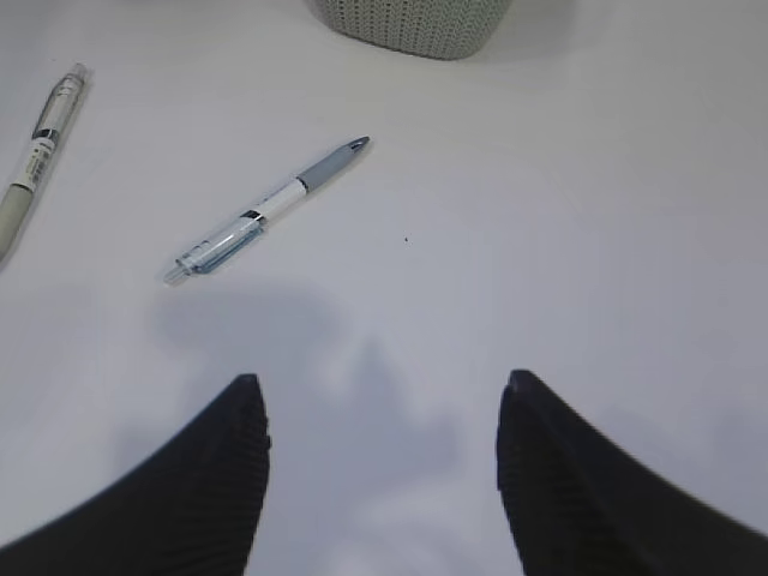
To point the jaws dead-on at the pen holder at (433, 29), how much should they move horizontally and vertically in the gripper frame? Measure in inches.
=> Right 1.6 in, then up 2.1 in
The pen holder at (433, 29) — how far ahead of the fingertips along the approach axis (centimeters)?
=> About 30.6 cm
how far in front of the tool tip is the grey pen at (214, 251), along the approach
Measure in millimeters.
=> About 199 mm
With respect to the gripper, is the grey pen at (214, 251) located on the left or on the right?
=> Left
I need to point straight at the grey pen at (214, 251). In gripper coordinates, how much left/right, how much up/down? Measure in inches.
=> Left 3.4 in, then down 2.1 in
